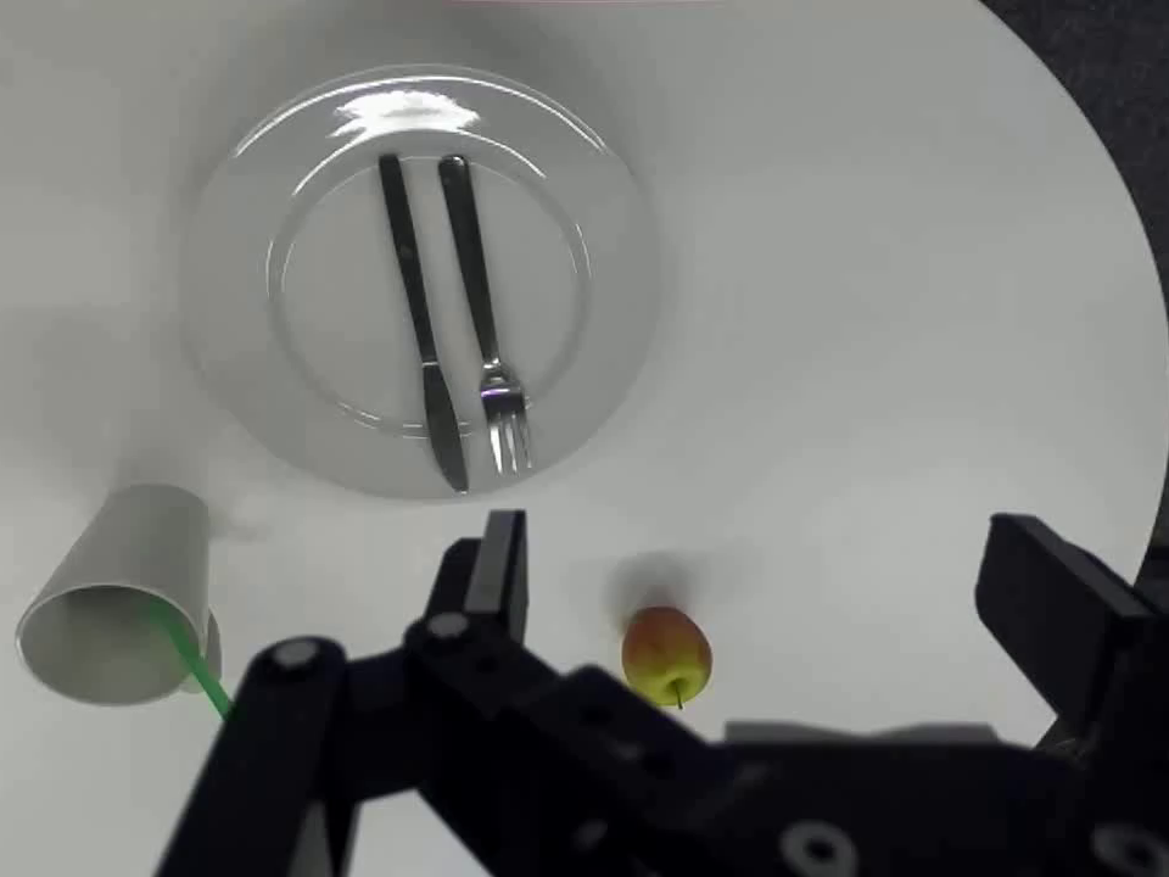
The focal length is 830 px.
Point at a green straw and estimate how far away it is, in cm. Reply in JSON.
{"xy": [162, 610], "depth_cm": 46.8}
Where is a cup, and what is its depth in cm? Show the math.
Position in the image: (91, 637)
Opposite edges: (105, 502), (122, 704)
Size in pixels = √((122 - 105)² + (704 - 502)²) = 203 px
Actual size ≈ 11.4 cm
Distance from the camera = focal length × actual size / size in pixels = 830 × 11.4 / 203 = 46.6 cm
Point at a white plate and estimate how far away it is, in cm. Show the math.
Position in the image: (297, 308)
Opposite edges: (188, 281), (655, 281)
Size in pixels = 655 - 188 = 467 px
Actual size ≈ 24.9 cm
Distance from the camera = focal length × actual size / size in pixels = 830 × 24.9 / 467 = 44.3 cm
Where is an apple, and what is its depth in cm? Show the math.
Position in the image: (665, 653)
Opposite edges: (622, 657), (711, 657)
Size in pixels = 711 - 622 = 89 px
Actual size ≈ 6.5 cm
Distance from the camera = focal length × actual size / size in pixels = 830 × 6.5 / 89 = 60.6 cm
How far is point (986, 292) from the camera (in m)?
0.561
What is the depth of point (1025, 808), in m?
0.079
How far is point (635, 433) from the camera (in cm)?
56.1
